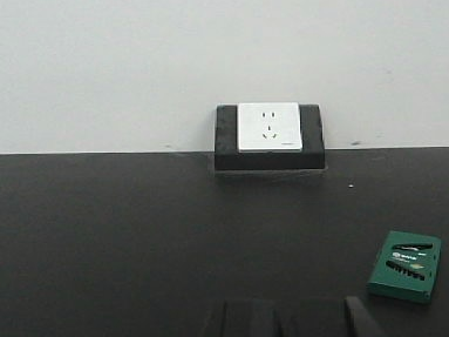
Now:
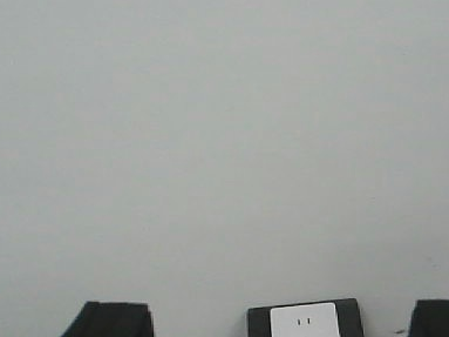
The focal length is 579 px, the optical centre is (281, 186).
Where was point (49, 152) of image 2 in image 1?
out of view
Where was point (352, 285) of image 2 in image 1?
[315, 92]
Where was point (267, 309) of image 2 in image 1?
[235, 105]
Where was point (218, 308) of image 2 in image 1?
[189, 102]
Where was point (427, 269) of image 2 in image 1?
[385, 81]
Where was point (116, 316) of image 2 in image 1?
on the gripper
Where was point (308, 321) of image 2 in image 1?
[273, 114]
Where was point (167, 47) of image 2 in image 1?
out of view
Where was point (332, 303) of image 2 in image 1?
[295, 103]
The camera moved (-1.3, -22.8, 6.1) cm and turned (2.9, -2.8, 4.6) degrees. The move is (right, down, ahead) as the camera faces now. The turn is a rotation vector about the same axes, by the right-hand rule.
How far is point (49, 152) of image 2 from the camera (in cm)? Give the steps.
In image 1: out of view, so can't triangulate
Depth ≈ 69.7 cm
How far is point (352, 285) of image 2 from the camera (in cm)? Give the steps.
In image 1: (315, 92)
Lens distortion: small
With the camera's turn undone = (315, 92) rotated by (-2.9, 2.8, -4.6) degrees = (337, 118)
Parallax in y = 118 - 285 = -167 px
Pixels from centre = 118 - 186 = -68 px
Depth = (focal length × move down - pixels from centre × move ahead) / parallax = (579 × (-22.8) - (-68) × 6.1) / (-167) = (-13201.2 - (-414.8)) / (-167) = -12786.4 / (-167) = 76.6 cm
